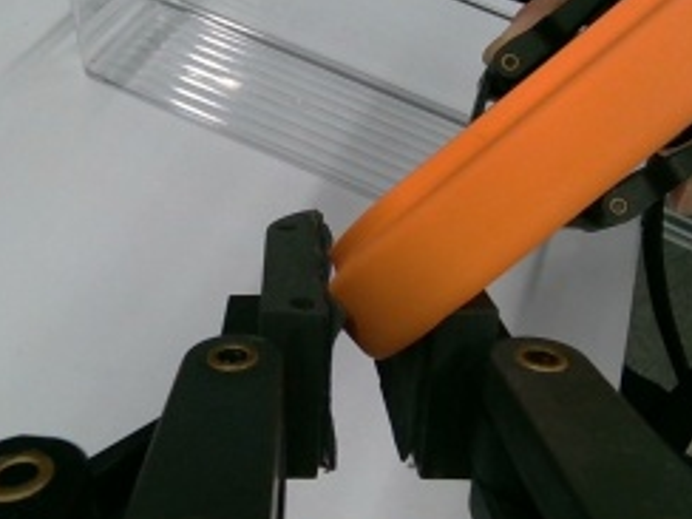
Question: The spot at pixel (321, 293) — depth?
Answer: 0.090 meters.

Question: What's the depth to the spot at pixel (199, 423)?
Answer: 0.064 meters.

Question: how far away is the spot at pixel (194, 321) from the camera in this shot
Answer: 0.286 meters.

